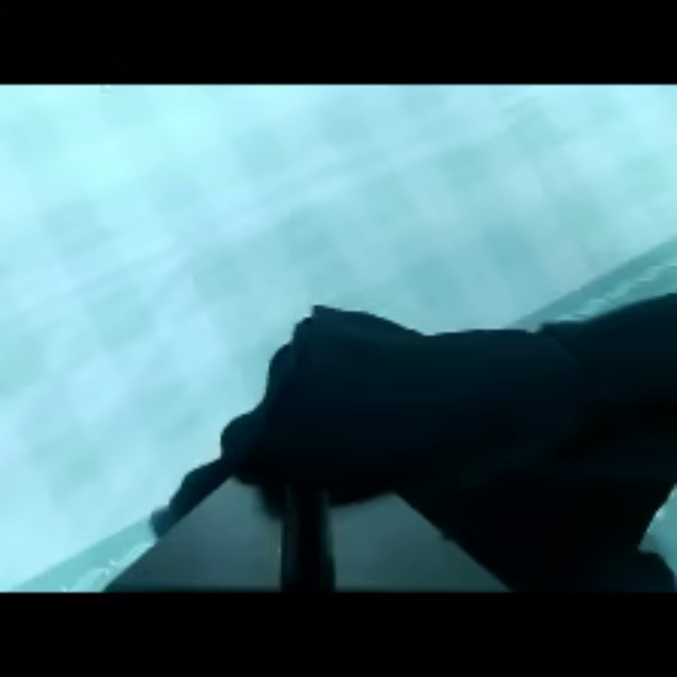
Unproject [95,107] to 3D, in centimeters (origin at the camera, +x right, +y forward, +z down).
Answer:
(-16.9, 55.8, -18.7)

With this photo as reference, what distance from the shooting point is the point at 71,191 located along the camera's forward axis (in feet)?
1.771

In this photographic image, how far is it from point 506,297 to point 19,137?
0.397m

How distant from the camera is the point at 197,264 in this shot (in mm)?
547

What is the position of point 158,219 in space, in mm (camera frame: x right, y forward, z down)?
(-118, 549, -99)

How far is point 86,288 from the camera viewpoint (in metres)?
0.527

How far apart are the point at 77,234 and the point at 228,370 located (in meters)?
0.150

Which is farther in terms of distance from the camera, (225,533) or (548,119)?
(548,119)

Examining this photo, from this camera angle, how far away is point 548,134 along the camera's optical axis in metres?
0.628

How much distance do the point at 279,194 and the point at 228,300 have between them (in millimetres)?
96

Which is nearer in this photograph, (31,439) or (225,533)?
(225,533)

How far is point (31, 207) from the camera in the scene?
53.2cm

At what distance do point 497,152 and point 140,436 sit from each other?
375 millimetres

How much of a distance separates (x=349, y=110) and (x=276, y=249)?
0.455ft

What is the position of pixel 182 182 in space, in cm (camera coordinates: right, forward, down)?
(-10.2, 55.8, -12.9)

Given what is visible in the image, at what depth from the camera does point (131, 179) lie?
55.1 centimetres

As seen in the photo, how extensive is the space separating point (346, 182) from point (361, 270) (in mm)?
74

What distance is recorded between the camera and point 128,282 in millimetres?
534

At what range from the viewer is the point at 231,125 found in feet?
1.892

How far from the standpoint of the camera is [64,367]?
20.20 inches
